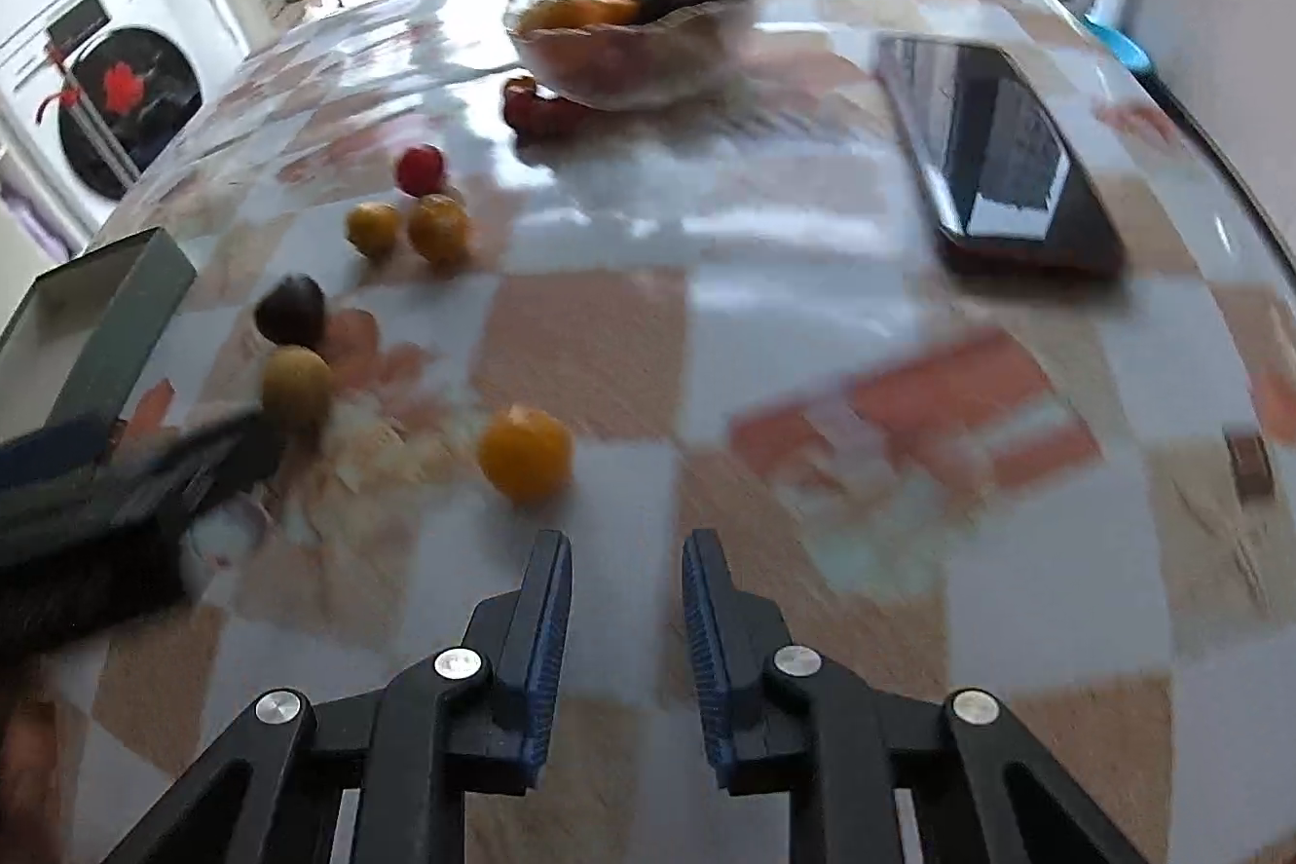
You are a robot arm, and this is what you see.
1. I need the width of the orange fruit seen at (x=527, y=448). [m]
About 0.024 m
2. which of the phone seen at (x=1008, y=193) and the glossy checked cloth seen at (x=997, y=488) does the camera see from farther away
The phone
